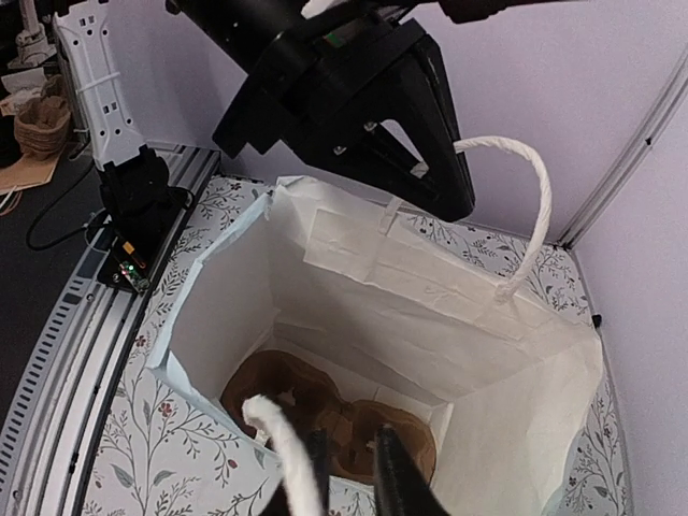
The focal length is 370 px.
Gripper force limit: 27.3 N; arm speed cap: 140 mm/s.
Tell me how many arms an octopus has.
An octopus has eight arms.
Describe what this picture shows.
A black robot gripper holds one twisted handle of an open white paper bag with a brown moulded insert inside, on a surface with a floral pattern.
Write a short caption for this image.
Robot gripper holding a paper bag's handle
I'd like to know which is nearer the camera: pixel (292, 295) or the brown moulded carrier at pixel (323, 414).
pixel (292, 295)
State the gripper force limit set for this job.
The gripper force limit is 27.3 N.
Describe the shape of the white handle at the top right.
It curves in an arch, like an upside-down U.
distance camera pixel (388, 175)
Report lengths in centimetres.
approx. 15.4 centimeters
